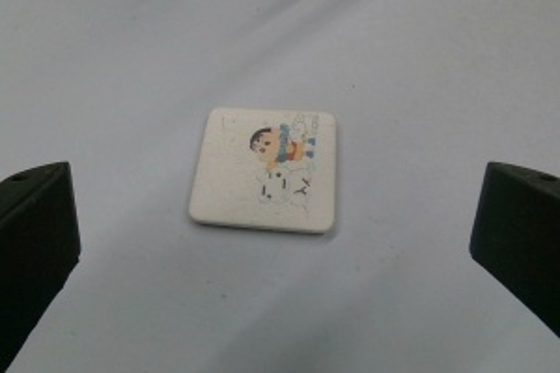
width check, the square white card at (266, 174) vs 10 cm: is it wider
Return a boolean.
false
